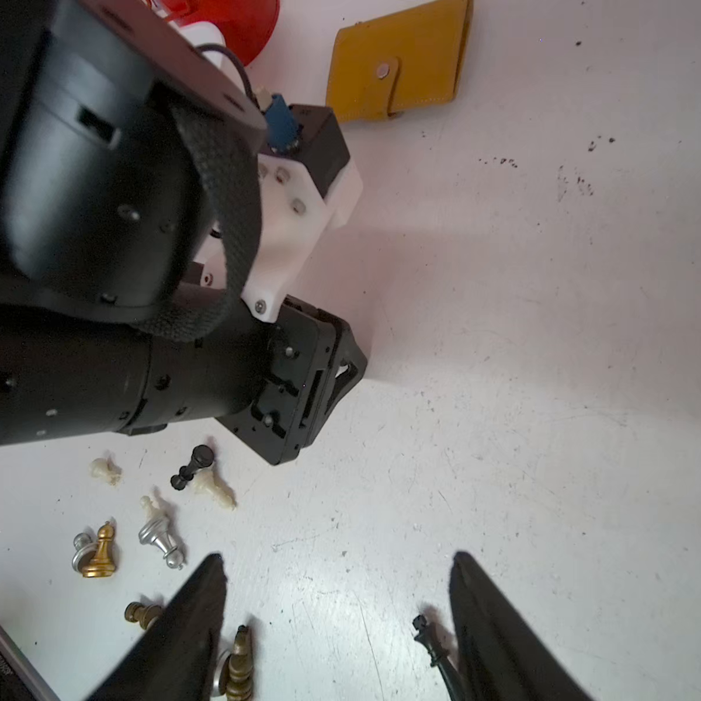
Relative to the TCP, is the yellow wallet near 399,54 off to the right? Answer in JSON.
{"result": true}
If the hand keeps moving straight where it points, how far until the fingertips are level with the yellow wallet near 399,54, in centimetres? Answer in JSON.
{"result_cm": 28.8}
